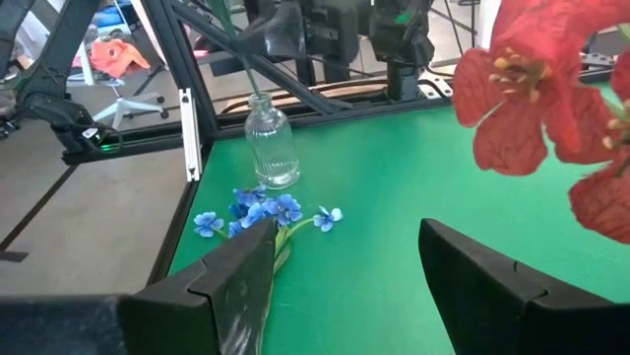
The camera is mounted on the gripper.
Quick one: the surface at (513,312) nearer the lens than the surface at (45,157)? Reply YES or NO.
YES
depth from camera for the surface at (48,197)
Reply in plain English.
Looks like 1998 mm.
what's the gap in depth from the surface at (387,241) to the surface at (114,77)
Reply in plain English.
Something like 1954 mm.
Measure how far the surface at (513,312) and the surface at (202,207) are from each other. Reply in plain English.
About 434 mm.
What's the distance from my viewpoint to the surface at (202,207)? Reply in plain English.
Looks like 445 mm.
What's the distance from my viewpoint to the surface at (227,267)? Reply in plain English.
Around 70 mm.
